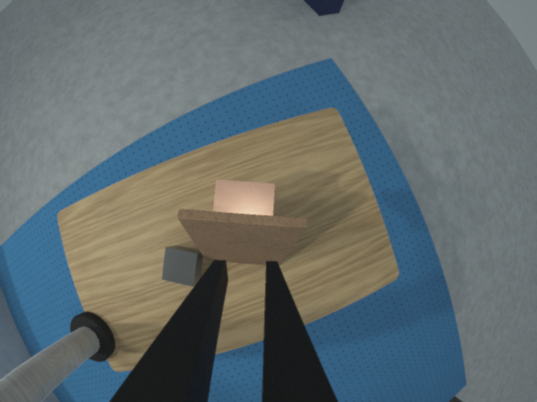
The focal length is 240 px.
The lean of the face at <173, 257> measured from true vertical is 90 degrees.
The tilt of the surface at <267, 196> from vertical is 90 degrees.
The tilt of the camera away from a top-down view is 8 degrees.
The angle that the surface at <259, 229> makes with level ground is 70 degrees.
